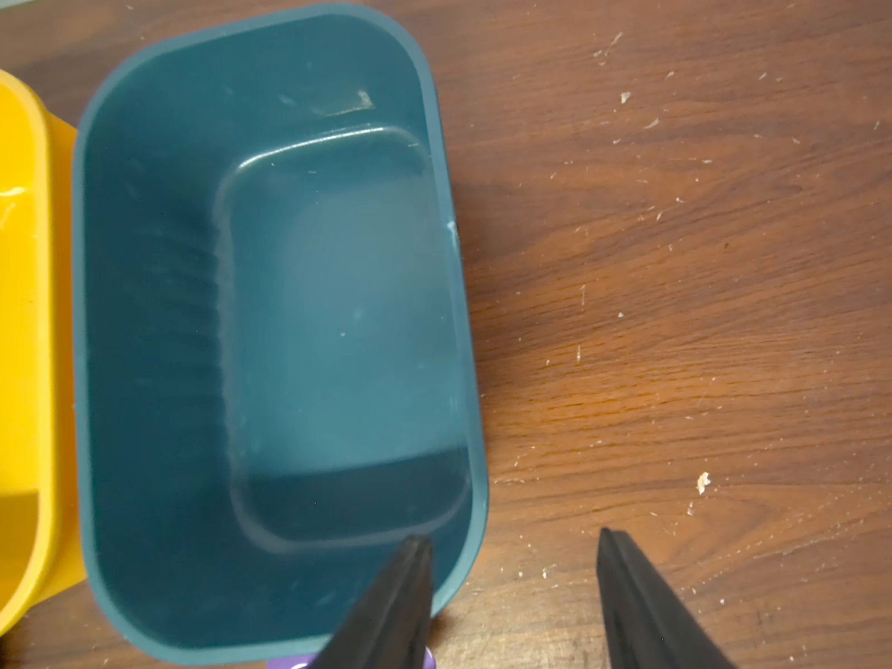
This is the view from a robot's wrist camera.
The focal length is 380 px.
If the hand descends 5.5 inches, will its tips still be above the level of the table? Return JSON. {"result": false}
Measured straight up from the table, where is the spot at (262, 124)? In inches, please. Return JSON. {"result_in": 0.8}
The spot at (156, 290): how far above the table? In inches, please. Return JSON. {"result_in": 1.6}
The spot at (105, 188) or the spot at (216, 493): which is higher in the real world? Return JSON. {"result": "spot at (105, 188)"}
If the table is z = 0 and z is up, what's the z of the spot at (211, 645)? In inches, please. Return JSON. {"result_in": 2.6}
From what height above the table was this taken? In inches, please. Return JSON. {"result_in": 8.3}
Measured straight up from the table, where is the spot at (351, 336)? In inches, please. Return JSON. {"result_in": 0.0}
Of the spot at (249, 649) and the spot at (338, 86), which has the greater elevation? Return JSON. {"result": "spot at (249, 649)"}
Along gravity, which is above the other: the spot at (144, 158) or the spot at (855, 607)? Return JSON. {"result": "spot at (144, 158)"}
